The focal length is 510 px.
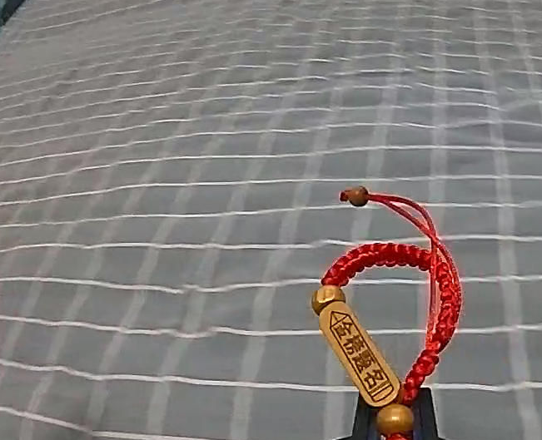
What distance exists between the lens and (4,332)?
0.35 m

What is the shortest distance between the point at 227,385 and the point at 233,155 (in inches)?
8.94

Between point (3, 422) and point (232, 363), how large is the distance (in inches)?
6.55

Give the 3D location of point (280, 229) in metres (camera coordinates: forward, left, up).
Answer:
(0.359, -0.007, -0.007)

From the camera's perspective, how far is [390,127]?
16.91 inches

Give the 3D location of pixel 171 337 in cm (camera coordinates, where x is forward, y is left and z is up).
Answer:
(30.8, 6.3, -7.0)

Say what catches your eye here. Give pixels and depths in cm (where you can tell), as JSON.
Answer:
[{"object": "wooden tag", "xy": [359, 358], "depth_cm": 11.1}, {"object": "red braided cord bracelet", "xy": [411, 321]}]

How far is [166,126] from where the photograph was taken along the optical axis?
0.52m

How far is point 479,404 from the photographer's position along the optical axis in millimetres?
226

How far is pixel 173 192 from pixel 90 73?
1.268ft

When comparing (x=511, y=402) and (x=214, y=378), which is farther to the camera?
(x=214, y=378)

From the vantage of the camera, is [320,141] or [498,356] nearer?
[498,356]

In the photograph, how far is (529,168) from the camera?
35.6 cm

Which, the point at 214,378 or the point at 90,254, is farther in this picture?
the point at 90,254

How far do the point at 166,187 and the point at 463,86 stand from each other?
292 mm

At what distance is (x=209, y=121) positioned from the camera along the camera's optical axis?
1.656 feet

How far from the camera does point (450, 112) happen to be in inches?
17.01

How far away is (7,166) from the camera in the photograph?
0.56 meters
